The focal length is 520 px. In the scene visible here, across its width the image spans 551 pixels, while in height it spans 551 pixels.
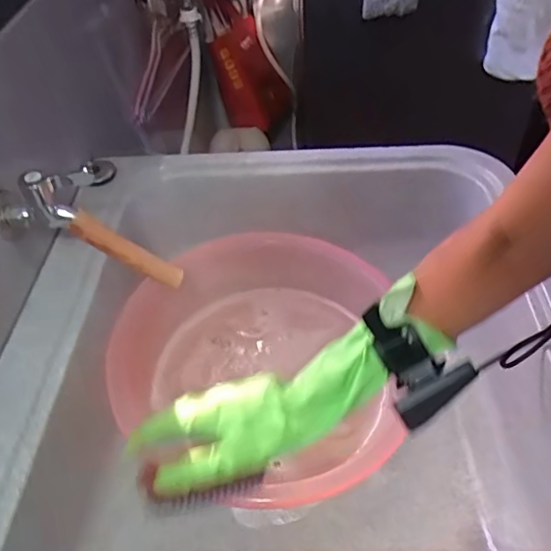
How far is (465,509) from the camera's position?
22.21 inches

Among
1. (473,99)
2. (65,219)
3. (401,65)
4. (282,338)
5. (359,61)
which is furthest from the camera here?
(473,99)

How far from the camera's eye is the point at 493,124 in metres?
1.706

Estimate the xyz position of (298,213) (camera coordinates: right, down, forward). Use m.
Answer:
(0.032, -0.086, 0.722)

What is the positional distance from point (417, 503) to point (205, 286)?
1.257ft

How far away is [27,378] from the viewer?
50.4 centimetres

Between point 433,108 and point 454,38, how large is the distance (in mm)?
240

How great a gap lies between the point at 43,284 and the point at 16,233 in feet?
0.196

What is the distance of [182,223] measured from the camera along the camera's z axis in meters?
0.703

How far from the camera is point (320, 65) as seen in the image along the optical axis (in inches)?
53.13

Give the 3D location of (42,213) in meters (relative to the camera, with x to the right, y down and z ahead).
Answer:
(-0.226, -0.060, 0.508)

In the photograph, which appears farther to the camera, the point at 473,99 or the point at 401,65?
the point at 473,99

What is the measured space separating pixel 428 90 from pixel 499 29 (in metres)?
0.493

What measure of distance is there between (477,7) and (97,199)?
1217mm

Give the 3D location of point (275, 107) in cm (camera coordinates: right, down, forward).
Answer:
(-0.1, -51.5, 160.3)

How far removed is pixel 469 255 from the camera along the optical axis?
0.365 metres

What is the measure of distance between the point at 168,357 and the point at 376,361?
367 mm

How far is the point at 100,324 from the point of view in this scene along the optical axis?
604 mm

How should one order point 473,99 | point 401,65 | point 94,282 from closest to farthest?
1. point 94,282
2. point 401,65
3. point 473,99

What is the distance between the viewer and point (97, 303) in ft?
1.914

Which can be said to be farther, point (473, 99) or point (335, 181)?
point (473, 99)

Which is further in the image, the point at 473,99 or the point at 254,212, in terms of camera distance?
the point at 473,99

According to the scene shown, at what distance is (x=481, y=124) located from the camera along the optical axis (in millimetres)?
1699
